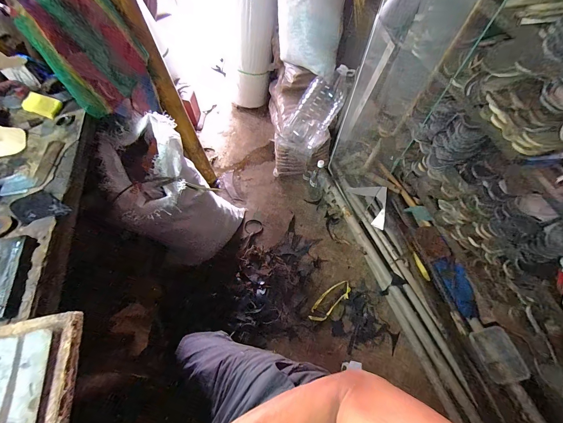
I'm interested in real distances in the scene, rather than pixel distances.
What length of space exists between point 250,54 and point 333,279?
4.636ft

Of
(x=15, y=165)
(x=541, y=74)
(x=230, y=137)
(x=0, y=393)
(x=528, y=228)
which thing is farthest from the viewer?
(x=230, y=137)

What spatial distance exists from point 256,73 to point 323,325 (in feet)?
5.07

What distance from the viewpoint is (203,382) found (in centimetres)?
59.8

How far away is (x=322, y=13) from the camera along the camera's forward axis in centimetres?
125.6

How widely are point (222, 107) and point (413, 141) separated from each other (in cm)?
135.8

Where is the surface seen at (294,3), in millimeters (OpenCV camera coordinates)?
(59, -958, 1247)

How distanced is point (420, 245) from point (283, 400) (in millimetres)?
1175

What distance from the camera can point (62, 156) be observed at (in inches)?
25.37

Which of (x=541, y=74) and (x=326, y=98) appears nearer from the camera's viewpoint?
(x=541, y=74)

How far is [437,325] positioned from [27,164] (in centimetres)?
146.2

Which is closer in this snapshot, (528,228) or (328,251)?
(528,228)

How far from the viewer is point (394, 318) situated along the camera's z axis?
3.997 feet

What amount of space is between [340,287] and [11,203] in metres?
1.19

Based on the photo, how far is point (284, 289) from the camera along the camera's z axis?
1289 millimetres

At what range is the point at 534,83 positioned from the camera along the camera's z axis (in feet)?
2.35

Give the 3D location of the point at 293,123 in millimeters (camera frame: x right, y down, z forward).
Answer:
(59, -436, 1344)

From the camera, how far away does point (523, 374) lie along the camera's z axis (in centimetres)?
93.7

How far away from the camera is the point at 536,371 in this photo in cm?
90.9

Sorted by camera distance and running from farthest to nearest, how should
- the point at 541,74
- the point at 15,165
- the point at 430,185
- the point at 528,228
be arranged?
the point at 430,185
the point at 528,228
the point at 541,74
the point at 15,165

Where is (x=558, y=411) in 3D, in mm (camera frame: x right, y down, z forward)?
(900, 649, 877)

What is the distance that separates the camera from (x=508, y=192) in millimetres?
875
